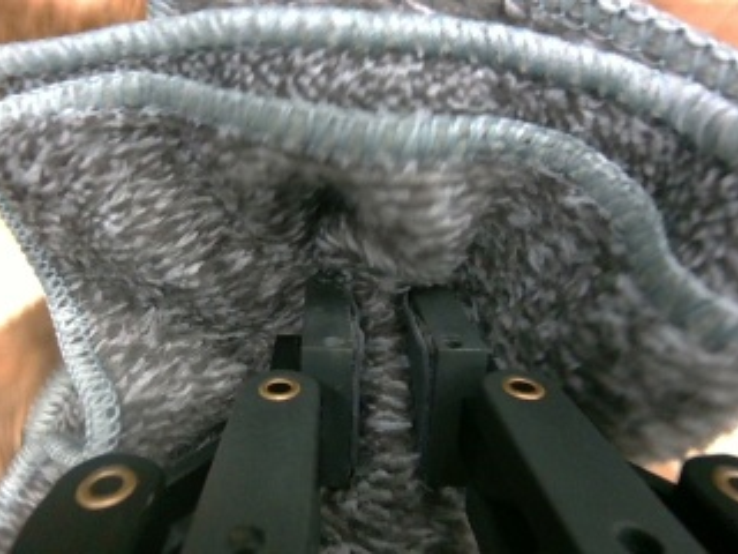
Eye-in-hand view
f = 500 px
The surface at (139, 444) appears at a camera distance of 9.0 cm.
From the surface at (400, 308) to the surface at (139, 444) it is 5.5 cm.
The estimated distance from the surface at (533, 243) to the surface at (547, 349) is 2.0 cm.
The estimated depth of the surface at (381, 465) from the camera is 8.6 cm.
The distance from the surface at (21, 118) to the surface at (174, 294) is 4.1 cm.
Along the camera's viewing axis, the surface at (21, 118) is 8.4 cm out.
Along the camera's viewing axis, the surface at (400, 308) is 9.7 cm out.
